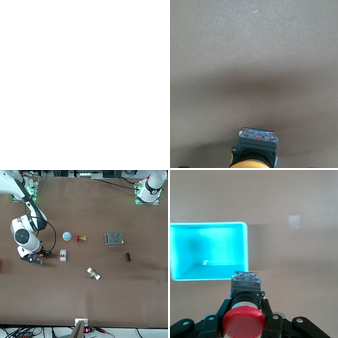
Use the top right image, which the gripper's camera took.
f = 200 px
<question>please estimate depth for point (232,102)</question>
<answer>0.196 meters</answer>
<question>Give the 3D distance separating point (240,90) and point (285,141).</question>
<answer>0.069 meters</answer>
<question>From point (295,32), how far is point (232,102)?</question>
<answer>0.088 meters</answer>
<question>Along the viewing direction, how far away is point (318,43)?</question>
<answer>0.187 meters</answer>
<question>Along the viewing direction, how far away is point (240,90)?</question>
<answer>0.194 meters</answer>
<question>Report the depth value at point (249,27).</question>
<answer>0.187 meters</answer>
